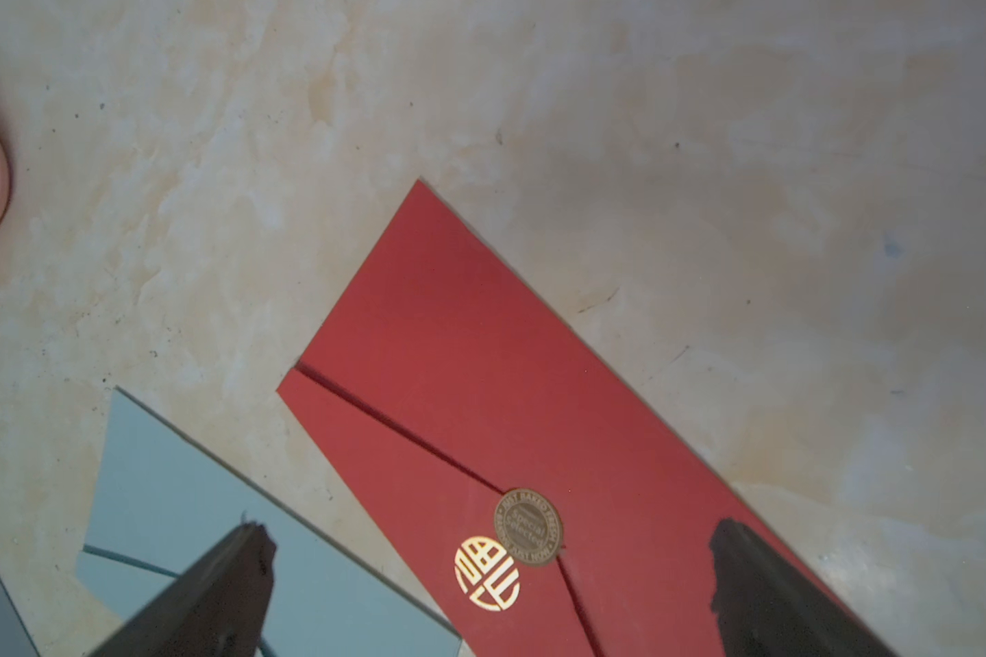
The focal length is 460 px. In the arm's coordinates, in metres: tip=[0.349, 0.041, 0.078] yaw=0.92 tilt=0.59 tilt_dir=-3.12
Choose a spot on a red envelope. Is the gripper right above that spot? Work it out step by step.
Red envelope: pixel (485, 370)
Spot straight below the gripper: (570, 429)
Gap right in the picture ≈ -0.031 m
Gap up in the picture ≈ 0.016 m
Picture right, in the arm's axes = (cos(yaw), sin(yaw)) = (cos(0.92), sin(0.92)) = (0.606, 0.796)
Picture up, in the arm's axes = (-sin(yaw), cos(yaw)) = (-0.796, 0.606)
Move = gap right * picture right + gap up * picture up = -0.031 * (0.606, 0.796) + 0.016 * (-0.796, 0.606) = (-0.032, -0.015) m
Goal = tip + move = (0.349, 0.041) + (-0.032, -0.015) = (0.317, 0.026) m
Length of the move = sqrt((-0.032)^2 + (-0.015)^2) = 0.035 m
Lined up (within 0.02 m)? 0.035 >= 0.02, so no
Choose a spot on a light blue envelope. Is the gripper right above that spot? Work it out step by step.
Light blue envelope: pixel (186, 498)
Spot straight below the gripper: (570, 429)
Gap right in the picture ≈ -0.191 m
Gap up in the picture ≈ -0.055 m
Picture right, in the arm's axes = (cos(yaw), sin(yaw)) = (cos(0.92), sin(0.92)) = (0.606, 0.796)
Picture up, in the arm's axes = (-sin(yaw), cos(yaw)) = (-0.796, 0.606)
Move = gap right * picture right + gap up * picture up = -0.191 * (0.606, 0.796) + (-0.055) * (-0.796, 0.606) = (-0.072, -0.185) m
Goal = tip + move = (0.349, 0.041) + (-0.072, -0.185) = (0.277, -0.144) m
Length of the move = sqrt((-0.072)^2 + (-0.185)^2) = 0.199 m
Lined up (within 0.02 m)? 0.199 >= 0.02, so no
